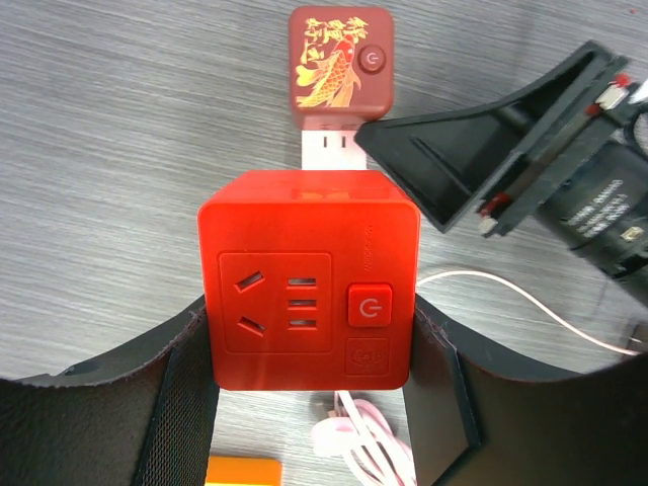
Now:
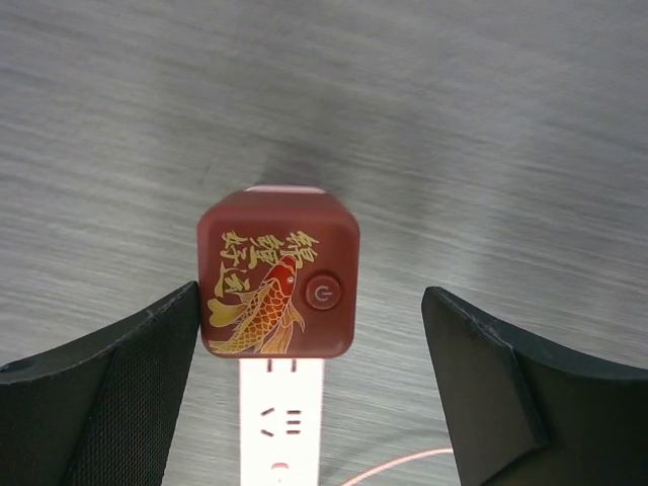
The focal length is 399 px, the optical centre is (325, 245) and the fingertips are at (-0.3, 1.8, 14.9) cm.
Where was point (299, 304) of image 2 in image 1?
[356, 68]
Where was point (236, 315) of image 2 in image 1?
[315, 77]
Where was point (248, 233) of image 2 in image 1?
[323, 18]
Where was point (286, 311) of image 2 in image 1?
[348, 74]
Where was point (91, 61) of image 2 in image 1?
out of view
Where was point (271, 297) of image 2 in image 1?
[338, 63]
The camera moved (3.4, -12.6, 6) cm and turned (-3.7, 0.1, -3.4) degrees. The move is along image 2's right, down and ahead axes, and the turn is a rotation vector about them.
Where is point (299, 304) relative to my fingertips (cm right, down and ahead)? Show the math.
Match in image 1: (356, 68)
Lens distortion: small
With the camera's turn undone = (356, 68) rotated by (3.7, -0.1, 3.4) degrees = (368, 38)
Shift in y = 38 - 304 = -266 px
Pixels from centre = 38 - 245 = -207 px
Depth = (focal length * move down - pixels from centre * move ahead) / shift = (399 * (-12.6) - (-207) * 6) / (-266) = (-5027.4 - (-1242)) / (-266) = -3785.4 / (-266) = 14.2 cm
Right of the camera = (x - centre x) * depth / focal length = (299 - 325) * 14.2 / 399 = -0.9 cm
Down from the camera = (y - centre y) * depth / focal length = (304 - 245) * 14.2 / 399 = 2.1 cm
Offset = (right, down, depth) - fingertips = (-0.9, 2.1, 14.2) - (-0.3, 1.8, 14.9) = (-0.6, 0.3, -0.7) cm
Would closing now pinch that exact spot? yes
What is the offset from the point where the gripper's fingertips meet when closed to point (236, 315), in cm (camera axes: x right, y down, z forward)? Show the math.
Match in image 1: (315, 77)
Lens distortion: small
With the camera's turn undone = (315, 77) rotated by (3.7, -0.1, 3.4) degrees = (325, 45)
Shift in y = 45 - 315 = -270 px
Pixels from centre = 45 - 245 = -200 px
Depth = (focal length * move down - pixels from centre * move ahead) / shift = (399 * (-12.6) - (-200) * 6) / (-270) = (-5027.4 - (-1200)) / (-270) = -3827.4 / (-270) = 14.2 cm
Right of the camera = (x - centre x) * depth / focal length = (236 - 325) * 14.2 / 399 = -3.2 cm
Down from the camera = (y - centre y) * depth / focal length = (315 - 245) * 14.2 / 399 = 2.5 cm
Offset = (right, down, depth) - fingertips = (-3.2, 2.5, 14.2) - (-0.3, 1.8, 14.9) = (-2.9, 0.7, -0.7) cm
Would closing now pinch that exact spot? maybe
